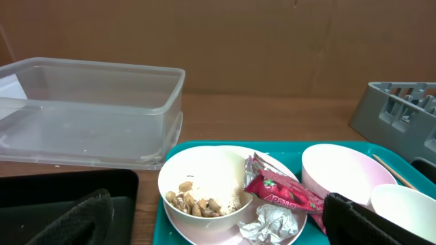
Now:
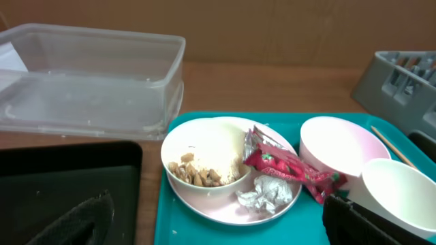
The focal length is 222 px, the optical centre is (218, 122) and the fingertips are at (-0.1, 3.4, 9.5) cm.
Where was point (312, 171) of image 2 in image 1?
[317, 200]
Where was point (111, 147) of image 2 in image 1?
[106, 175]
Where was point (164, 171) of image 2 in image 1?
[161, 201]
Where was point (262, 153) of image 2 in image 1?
[264, 179]
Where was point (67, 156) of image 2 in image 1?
[58, 185]
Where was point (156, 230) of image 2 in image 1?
out of view
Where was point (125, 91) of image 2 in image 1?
[123, 118]
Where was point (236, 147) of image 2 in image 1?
[236, 175]
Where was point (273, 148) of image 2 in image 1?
[275, 175]
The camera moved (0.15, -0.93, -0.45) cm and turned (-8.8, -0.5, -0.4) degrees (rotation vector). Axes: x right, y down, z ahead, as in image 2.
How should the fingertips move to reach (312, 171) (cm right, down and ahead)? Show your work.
Same point in image 1: (317, 200)
Lens distortion: small
Without the rotation = (317, 200) rotated by (8.8, 0.5, 0.4) degrees = (315, 164)
Parallax in y = 164 - 171 = -7 px, too small to triangulate
Depth: about 26.5 cm
Right of the camera = (x - centre x) * depth / focal length = (312 - 218) * 26.5 / 222 = 11.2 cm
Down from the camera = (y - centre y) * depth / focal length = (171 - 122) * 26.5 / 222 = 5.8 cm
Offset = (right, down, depth) - fingertips = (11.2, 5.8, 26.5) - (-0.1, 3.4, 9.5) = (11.3, 2.4, 17.0) cm
Between the fingers? no
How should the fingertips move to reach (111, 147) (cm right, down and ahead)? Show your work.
Same point in image 1: (106, 175)
Lens distortion: small
Without the rotation = (106, 175) rotated by (8.8, 0.5, 0.4) degrees = (111, 139)
Parallax in y = 139 - 147 = -8 px, too small to triangulate
Depth: about 28.6 cm
Right of the camera = (x - centre x) * depth / focal length = (111 - 218) * 28.6 / 222 = -13.8 cm
Down from the camera = (y - centre y) * depth / focal length = (147 - 122) * 28.6 / 222 = 3.2 cm
Offset = (right, down, depth) - fingertips = (-13.8, 3.2, 28.6) - (-0.1, 3.4, 9.5) = (-13.7, -0.2, 19.1) cm
Between the fingers? no
